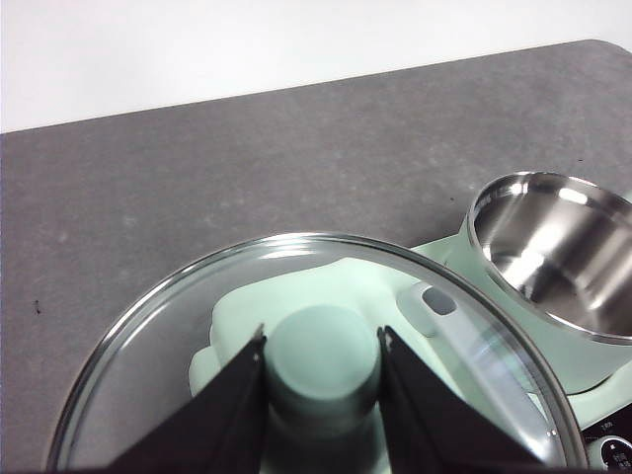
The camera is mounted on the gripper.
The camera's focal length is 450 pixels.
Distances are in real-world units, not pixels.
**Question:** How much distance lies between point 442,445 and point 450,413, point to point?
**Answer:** 1.0 centimetres

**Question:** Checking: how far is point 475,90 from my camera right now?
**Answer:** 72.0 centimetres

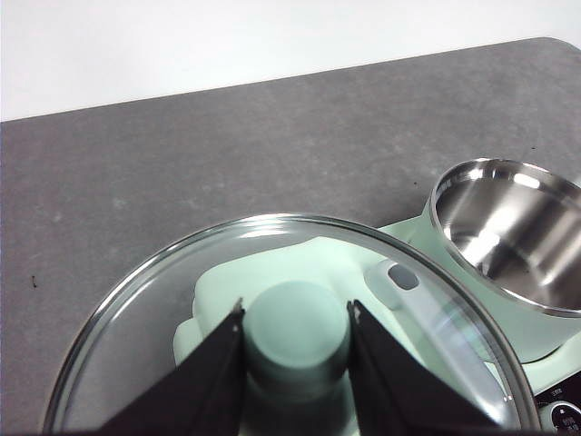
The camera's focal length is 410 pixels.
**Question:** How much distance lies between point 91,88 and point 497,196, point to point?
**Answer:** 53.4 centimetres

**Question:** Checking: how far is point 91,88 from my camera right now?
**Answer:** 57.6 centimetres

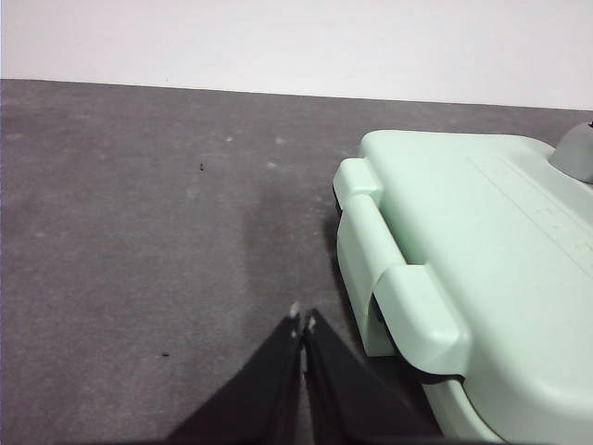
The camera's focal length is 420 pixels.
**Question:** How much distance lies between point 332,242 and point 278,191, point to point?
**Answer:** 9.4 centimetres

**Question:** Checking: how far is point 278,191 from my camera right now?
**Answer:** 42.1 centimetres

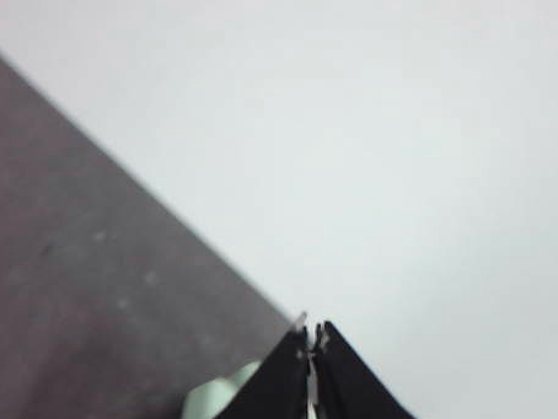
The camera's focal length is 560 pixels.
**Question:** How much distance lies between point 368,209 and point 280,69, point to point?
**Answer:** 22.5 centimetres

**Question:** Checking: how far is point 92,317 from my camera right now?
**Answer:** 44.2 centimetres

